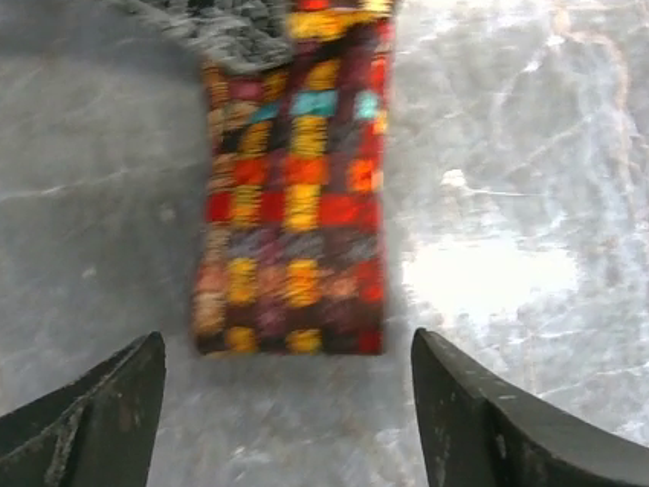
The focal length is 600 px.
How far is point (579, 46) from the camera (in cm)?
14.6
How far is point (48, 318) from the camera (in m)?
0.159
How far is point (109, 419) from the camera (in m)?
0.103
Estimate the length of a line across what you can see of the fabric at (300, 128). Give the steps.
Physical span ≈ 3.9 cm
Opposite edges: (210, 124), (386, 132)
Span in the image = √((386 − 210)² + (132 − 124)²) = 176 px
